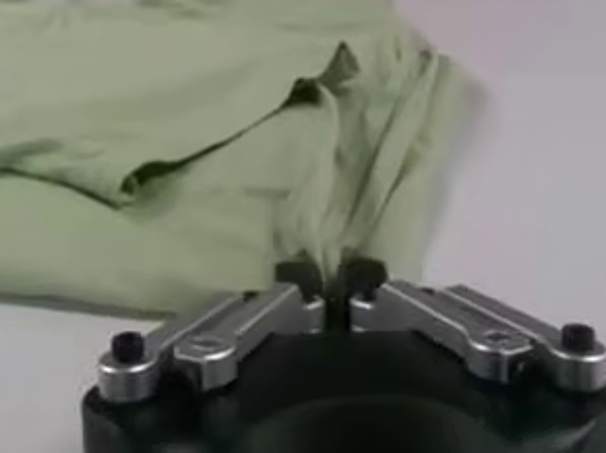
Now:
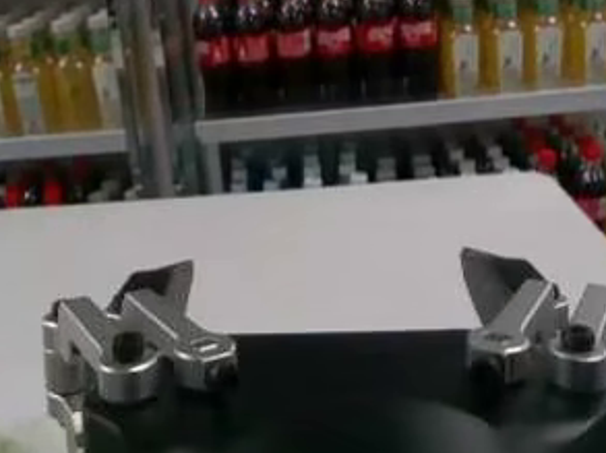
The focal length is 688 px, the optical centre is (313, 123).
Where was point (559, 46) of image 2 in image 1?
out of view
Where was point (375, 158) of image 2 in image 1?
hidden
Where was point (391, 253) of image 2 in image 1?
out of view
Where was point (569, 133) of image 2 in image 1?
out of view
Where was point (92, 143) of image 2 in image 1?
out of view
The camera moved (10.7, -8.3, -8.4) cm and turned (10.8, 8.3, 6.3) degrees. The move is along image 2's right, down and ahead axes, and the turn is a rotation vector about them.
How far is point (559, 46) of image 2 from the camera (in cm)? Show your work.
Match in image 1: out of view, so can't triangulate
Depth by eye ≈ 116.5 cm
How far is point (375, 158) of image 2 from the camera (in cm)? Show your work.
Match in image 1: hidden, so can't triangulate
Depth by eye ≈ 137.6 cm
